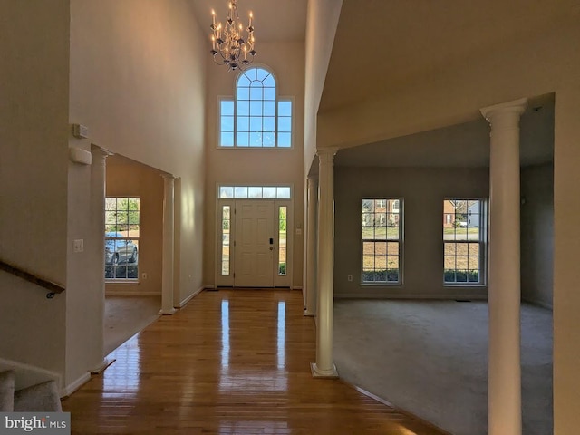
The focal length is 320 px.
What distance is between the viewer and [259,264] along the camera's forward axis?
23.7 feet

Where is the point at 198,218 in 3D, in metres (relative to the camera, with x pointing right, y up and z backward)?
(-1.91, -0.03, -6.73)

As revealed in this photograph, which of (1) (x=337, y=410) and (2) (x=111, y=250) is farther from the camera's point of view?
(2) (x=111, y=250)

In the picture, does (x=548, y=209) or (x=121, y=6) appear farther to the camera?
(x=548, y=209)

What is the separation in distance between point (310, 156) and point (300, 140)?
3027mm

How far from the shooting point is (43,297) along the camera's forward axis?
8.55ft

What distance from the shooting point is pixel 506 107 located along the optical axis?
177cm

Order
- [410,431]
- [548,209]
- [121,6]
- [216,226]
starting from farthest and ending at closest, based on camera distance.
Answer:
[216,226] → [548,209] → [121,6] → [410,431]

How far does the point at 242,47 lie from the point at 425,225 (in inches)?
188

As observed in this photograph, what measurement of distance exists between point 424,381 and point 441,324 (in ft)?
6.42

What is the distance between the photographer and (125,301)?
596 centimetres

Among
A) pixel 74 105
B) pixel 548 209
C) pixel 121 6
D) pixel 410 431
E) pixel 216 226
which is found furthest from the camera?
pixel 216 226

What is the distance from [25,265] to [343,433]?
2.71 meters

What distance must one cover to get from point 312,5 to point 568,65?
3834mm

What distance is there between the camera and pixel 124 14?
3.63m

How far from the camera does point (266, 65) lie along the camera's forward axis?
7.35 metres

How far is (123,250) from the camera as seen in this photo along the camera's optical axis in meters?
6.52

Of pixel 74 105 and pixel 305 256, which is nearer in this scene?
pixel 74 105

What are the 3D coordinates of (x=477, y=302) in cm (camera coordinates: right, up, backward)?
(355, -161, -609)

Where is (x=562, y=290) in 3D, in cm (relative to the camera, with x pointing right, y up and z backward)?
(129, -34, -151)

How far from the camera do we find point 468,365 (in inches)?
132

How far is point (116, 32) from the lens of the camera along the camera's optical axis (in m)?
3.48

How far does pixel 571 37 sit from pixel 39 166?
11.5 feet
